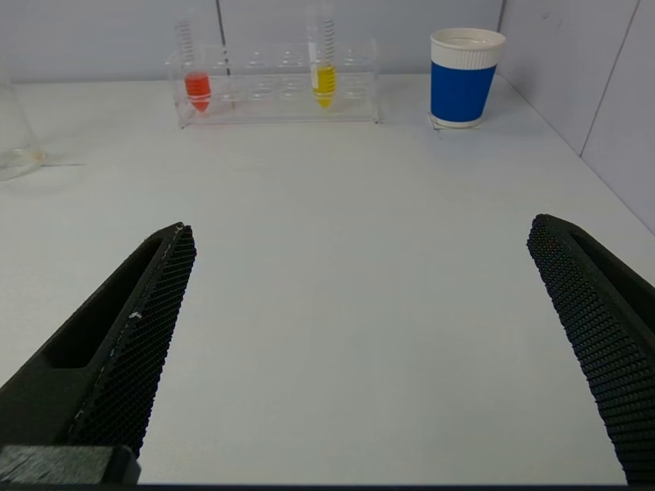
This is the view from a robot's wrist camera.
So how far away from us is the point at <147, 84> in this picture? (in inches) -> About 25.5in from the camera.
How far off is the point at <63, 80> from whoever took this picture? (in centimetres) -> Approximately 67.8cm.
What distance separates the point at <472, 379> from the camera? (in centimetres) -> That's 24.8cm.
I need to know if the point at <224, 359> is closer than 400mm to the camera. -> yes
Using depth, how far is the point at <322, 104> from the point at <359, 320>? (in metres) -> Just about 0.335m.
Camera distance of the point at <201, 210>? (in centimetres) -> Looks like 38.9cm.
